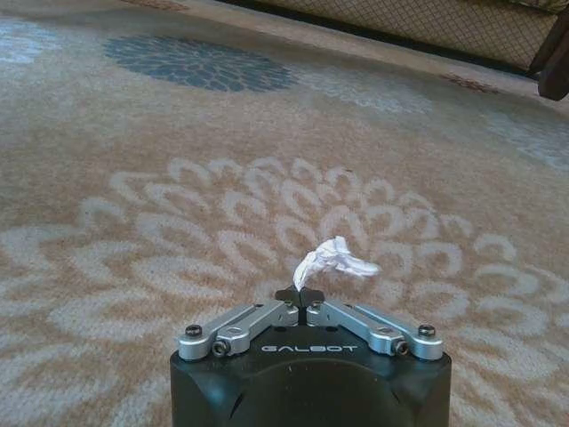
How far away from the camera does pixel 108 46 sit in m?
0.646

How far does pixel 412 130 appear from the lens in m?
0.589

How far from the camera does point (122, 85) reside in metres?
0.498

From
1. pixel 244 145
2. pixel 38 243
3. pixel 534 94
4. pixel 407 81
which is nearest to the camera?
pixel 38 243

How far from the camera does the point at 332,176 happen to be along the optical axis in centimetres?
39.4

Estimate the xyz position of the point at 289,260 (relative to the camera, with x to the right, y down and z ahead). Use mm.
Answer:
(7, 33, 264)

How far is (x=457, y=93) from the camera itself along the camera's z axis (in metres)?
0.936

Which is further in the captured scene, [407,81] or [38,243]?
[407,81]

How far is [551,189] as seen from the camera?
49.7 cm

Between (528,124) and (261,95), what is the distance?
646mm

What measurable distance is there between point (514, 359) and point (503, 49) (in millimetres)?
1803

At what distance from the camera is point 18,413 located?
0.493ft

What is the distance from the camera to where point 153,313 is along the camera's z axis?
0.670ft

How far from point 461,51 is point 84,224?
1.846 meters

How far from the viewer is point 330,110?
58.9 centimetres

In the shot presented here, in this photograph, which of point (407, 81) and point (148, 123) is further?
point (407, 81)

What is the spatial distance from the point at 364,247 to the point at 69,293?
0.710 feet

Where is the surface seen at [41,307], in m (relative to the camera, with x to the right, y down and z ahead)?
(-0.133, 0.051, 0.193)

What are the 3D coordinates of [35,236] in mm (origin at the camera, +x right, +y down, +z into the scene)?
(-166, 13, 235)

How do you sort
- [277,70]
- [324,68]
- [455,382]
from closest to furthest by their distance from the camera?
[455,382]
[277,70]
[324,68]

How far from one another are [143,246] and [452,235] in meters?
0.282

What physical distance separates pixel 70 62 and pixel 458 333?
62.1 cm
